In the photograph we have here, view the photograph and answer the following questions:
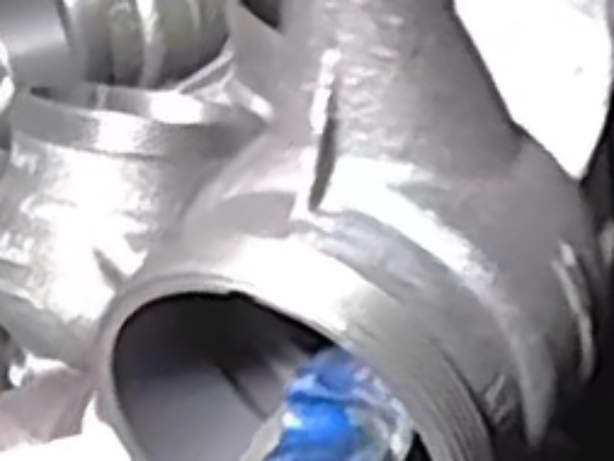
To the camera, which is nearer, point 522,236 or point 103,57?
point 522,236

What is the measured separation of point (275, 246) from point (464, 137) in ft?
0.133

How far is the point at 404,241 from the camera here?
0.270 meters

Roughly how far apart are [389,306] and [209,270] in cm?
3.1

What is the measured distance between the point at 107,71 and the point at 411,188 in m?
0.312

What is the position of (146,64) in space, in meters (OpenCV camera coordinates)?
(-0.058, -0.061, 0.577)

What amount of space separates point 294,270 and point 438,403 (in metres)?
0.033

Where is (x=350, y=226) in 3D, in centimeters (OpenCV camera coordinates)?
(0.8, -0.1, 27.0)

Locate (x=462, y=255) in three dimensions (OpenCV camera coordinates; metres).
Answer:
(0.027, 0.004, 0.273)

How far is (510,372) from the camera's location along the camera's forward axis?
276 millimetres

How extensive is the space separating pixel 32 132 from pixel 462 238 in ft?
0.721

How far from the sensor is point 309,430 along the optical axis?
29.9 centimetres

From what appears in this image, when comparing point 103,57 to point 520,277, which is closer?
point 520,277

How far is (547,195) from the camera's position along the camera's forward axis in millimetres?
289

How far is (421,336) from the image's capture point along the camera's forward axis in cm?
26.1

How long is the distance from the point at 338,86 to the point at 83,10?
31.1cm

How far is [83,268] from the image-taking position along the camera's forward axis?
458 mm

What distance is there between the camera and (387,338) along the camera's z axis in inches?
10.12

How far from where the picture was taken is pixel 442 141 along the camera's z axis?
27.5cm

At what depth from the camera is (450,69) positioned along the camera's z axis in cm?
27.5
